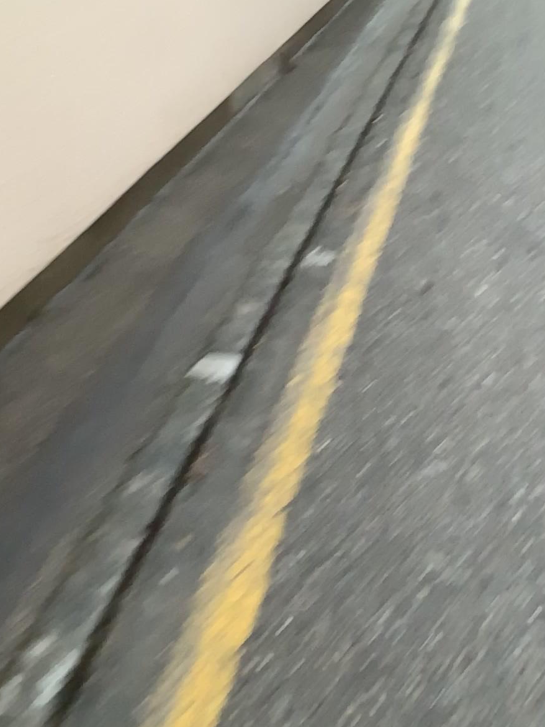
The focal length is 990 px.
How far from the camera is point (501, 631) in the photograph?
1770mm

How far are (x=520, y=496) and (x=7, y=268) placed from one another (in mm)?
1687

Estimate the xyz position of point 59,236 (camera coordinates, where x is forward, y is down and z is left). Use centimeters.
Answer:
(330, -43, 71)

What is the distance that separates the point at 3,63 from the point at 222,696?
2.03m

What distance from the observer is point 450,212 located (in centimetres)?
361

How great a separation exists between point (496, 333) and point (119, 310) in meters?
1.17

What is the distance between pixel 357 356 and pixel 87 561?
1.02 meters

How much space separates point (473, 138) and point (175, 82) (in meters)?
1.35

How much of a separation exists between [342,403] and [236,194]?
1690 millimetres

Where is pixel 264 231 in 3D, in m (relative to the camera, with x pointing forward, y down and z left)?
(3.63, -0.49, 0.03)

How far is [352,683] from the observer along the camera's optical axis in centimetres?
172

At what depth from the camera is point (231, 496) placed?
227 centimetres

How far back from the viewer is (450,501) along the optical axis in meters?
2.13

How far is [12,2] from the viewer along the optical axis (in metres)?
2.98

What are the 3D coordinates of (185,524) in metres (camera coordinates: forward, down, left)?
(2.20, 0.35, 0.19)

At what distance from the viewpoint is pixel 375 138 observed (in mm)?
4513

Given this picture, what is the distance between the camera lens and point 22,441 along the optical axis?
248 centimetres

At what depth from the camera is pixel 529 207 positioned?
11.6 ft
